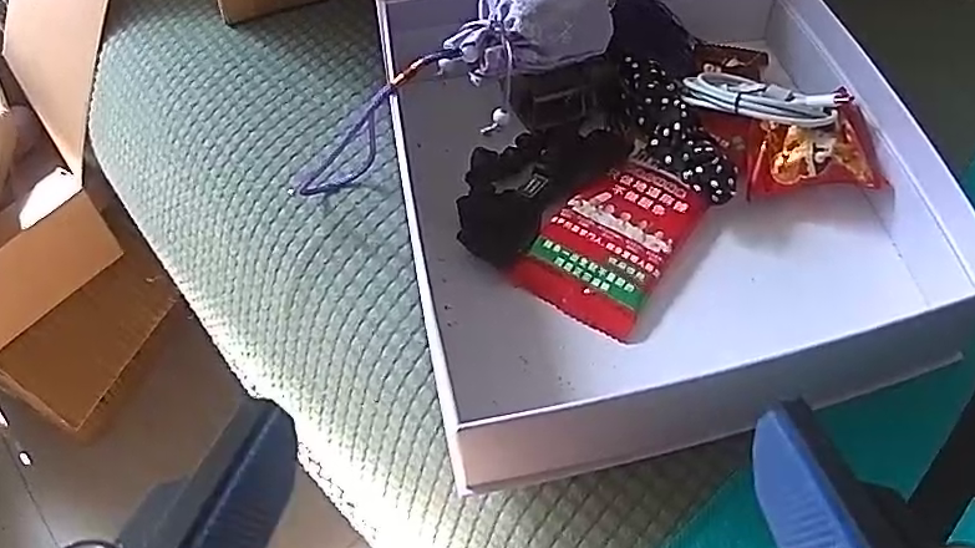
- please estimate depth for the red snack bag at (603, 249)
A: 174 mm
B: 330 mm
- B
- Quick check: width of the red snack bag at (603, 249)?
A: 55 mm
B: 99 mm
- A
